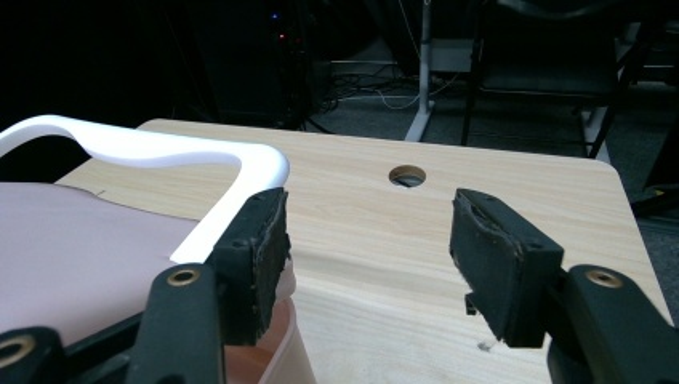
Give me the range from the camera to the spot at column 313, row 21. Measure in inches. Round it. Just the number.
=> 64
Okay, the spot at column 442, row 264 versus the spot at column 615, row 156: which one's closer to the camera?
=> spot at column 442, row 264
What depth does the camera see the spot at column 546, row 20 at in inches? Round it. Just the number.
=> 37
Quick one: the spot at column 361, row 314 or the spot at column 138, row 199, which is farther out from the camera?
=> spot at column 138, row 199
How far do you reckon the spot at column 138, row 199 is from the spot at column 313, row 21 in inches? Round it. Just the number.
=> 55
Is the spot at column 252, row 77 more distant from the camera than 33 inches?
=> yes
